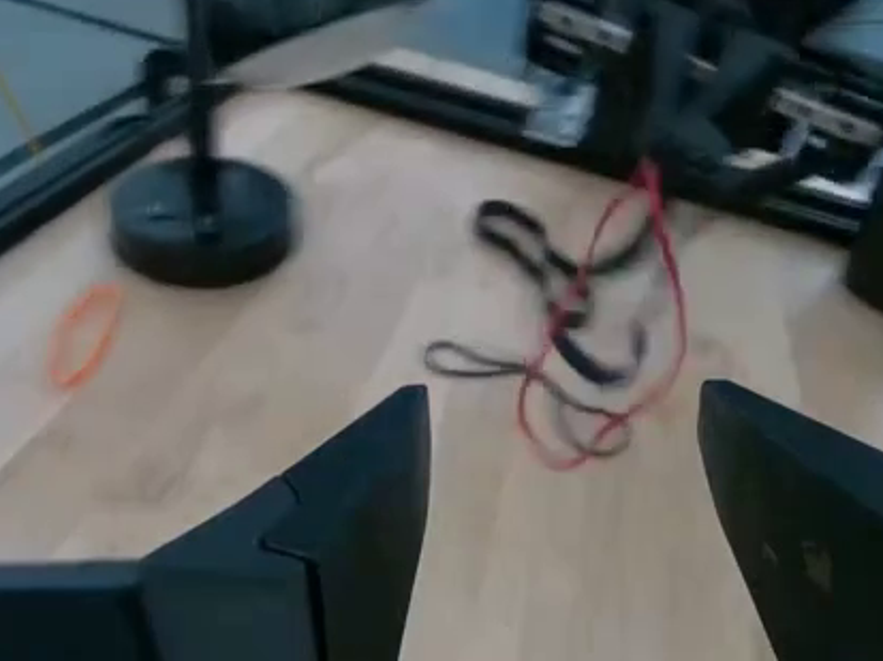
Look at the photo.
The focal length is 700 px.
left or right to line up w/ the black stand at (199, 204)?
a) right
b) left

b) left

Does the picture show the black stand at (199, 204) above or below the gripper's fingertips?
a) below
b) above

b) above

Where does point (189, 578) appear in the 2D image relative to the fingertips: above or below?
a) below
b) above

a) below

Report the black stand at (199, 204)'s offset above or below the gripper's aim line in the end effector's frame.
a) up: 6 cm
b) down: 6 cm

b) down: 6 cm

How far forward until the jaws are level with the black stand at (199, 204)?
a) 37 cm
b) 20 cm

a) 37 cm

